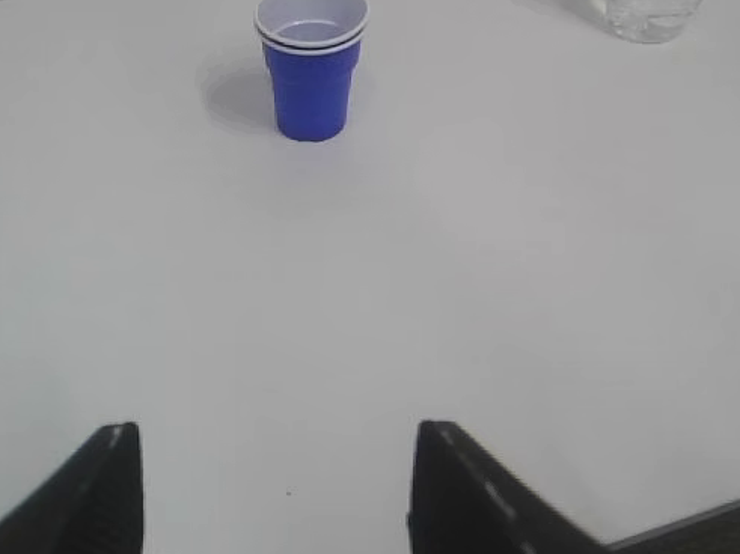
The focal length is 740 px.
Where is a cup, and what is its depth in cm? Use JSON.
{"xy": [311, 23], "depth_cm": 50.6}
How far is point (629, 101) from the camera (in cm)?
52.8
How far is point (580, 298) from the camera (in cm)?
42.4
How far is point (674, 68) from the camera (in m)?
0.548
